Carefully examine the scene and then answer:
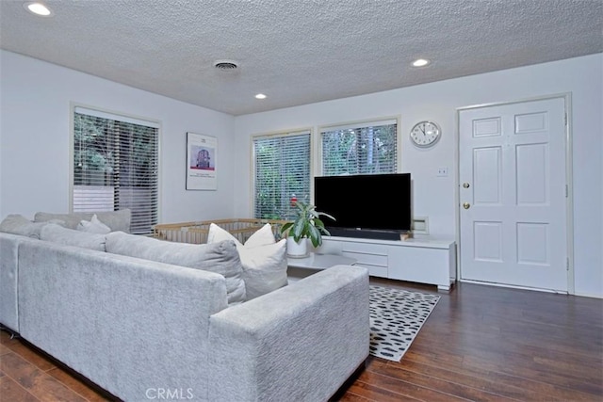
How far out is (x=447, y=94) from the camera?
3.97 metres

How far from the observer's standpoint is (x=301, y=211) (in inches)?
129

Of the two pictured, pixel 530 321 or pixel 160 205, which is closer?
pixel 530 321

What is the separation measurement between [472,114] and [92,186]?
4.48 metres

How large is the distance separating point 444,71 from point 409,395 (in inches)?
130

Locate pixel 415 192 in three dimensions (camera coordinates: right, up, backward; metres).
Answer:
(1.45, 0.11, -4.18)

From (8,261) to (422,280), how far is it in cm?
366

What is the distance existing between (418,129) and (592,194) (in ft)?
6.07

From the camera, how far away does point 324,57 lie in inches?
128

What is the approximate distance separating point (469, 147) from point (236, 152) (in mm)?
3654

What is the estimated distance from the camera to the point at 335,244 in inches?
166

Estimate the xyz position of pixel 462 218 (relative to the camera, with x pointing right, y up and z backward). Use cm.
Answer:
(190, -21, -389)

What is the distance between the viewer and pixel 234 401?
1120 mm

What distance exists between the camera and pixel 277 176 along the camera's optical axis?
5348mm

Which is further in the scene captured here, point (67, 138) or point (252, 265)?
point (67, 138)

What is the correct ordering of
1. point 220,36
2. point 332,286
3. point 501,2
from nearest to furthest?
point 332,286
point 501,2
point 220,36

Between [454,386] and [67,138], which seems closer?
[454,386]

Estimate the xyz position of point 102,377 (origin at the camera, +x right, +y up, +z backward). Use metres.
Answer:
(-0.96, -0.85, -1.58)

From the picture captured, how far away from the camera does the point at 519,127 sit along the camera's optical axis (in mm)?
3588

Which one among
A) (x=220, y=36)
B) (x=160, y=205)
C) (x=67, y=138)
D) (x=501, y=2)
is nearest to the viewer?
(x=501, y=2)

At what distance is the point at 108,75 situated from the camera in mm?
3736

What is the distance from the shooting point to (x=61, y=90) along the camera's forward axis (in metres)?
3.50

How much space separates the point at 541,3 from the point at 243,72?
2.68m
